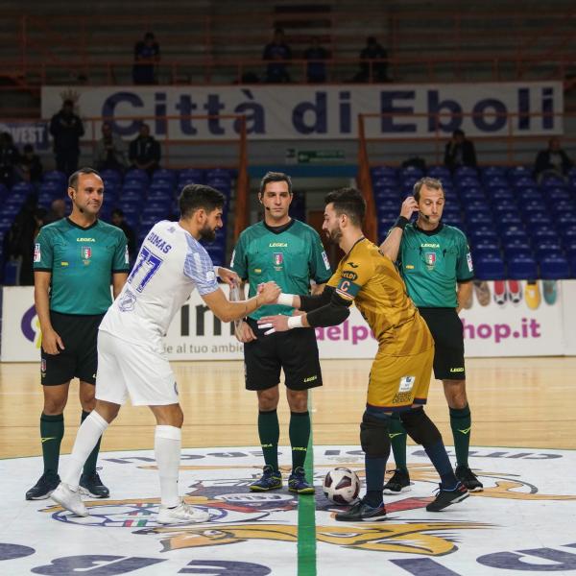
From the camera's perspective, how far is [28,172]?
73.5 feet

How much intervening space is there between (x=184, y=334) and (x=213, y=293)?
11397 mm

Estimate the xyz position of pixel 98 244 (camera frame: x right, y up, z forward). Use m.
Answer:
(-1.36, 0.31, 7.47)

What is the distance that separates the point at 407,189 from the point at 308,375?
14334mm

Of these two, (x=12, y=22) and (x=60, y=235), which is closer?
(x=60, y=235)

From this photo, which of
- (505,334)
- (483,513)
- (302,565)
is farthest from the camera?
(505,334)

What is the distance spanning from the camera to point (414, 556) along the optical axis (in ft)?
17.7

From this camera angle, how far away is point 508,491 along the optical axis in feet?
23.5

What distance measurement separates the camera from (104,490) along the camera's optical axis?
23.5ft

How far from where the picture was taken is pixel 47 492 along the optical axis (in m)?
7.16

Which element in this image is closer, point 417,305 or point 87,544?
point 87,544

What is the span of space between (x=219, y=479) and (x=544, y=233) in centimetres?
1382

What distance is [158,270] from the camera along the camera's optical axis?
21.0ft

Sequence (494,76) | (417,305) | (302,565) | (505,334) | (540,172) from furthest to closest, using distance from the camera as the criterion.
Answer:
1. (494,76)
2. (540,172)
3. (505,334)
4. (417,305)
5. (302,565)

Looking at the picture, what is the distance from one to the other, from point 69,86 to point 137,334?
18.7m

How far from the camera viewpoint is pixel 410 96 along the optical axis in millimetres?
24203

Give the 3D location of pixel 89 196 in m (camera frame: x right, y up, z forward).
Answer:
(-1.39, 0.64, 7.28)

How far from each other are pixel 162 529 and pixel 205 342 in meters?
11.7

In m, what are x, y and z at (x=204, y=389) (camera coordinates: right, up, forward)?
(-1.09, -1.33, 13.63)

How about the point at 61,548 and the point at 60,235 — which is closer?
the point at 61,548

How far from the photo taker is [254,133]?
24219mm

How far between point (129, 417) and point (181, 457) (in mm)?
2796

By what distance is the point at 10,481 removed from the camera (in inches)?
301
